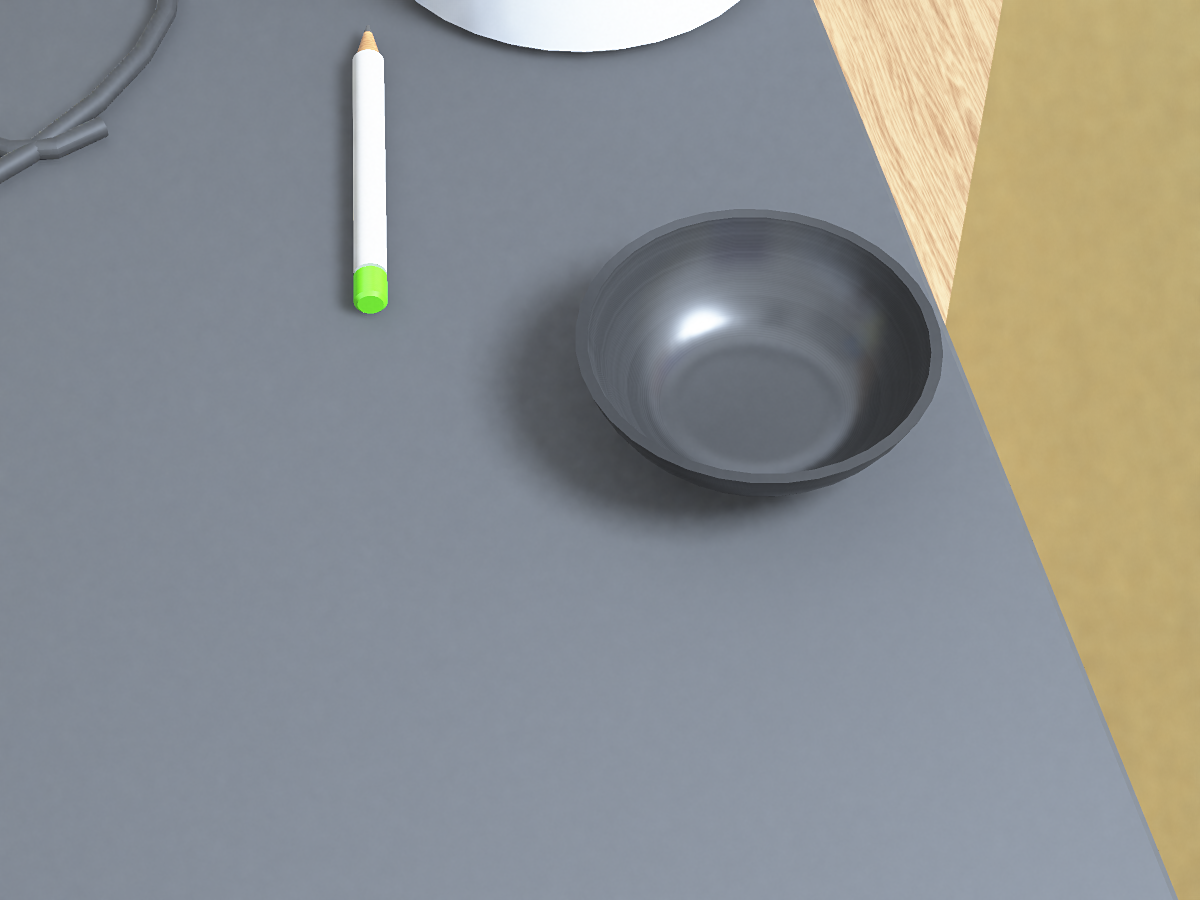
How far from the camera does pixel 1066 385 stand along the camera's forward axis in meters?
1.386

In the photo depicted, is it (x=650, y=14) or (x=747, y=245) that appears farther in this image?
(x=650, y=14)

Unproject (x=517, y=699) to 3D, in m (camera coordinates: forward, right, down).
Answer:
(0.689, -0.020, 0.060)

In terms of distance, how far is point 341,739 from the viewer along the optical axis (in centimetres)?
68.0

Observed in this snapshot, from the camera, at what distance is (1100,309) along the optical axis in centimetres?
132.2

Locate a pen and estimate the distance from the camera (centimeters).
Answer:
[369,178], 78.7 centimeters

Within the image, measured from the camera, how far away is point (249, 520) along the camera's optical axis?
0.721m

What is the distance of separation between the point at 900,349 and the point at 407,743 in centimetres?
16.7

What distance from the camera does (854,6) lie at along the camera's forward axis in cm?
219.7

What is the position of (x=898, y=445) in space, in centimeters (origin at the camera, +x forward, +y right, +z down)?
(74.3, 7.7, -0.1)

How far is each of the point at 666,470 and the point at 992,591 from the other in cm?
8.7

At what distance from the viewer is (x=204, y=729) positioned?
68.1 centimetres

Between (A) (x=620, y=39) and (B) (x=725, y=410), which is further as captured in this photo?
(A) (x=620, y=39)

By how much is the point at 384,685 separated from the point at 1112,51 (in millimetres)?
670

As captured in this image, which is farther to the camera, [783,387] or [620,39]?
[620,39]

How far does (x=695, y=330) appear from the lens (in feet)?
2.487

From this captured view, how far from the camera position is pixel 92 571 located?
0.710 m

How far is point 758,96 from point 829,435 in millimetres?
131
